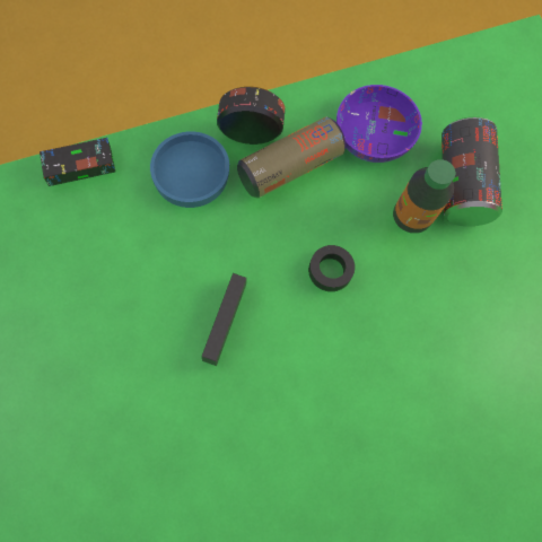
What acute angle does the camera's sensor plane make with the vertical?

Approximately 70°.

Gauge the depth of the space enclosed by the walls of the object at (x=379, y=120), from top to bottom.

Approximately 2.4cm.

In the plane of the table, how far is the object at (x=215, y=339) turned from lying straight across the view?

Approximately 72°.

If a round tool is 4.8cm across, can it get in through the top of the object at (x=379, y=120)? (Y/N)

Y.

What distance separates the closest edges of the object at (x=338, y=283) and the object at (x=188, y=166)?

Approximately 14.4cm.

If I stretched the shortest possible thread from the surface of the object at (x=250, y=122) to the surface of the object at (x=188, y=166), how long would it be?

Approximately 1.2cm.

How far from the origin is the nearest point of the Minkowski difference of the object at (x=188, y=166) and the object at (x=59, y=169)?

Approximately 4.7cm.

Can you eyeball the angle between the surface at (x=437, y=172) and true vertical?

Approximately 90°.

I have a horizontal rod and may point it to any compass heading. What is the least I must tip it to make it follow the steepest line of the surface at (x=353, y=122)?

Approximately 0°.

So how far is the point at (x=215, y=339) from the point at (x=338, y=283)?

Approximately 16.2cm.

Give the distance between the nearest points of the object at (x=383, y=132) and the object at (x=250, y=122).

Approximately 6.9cm.

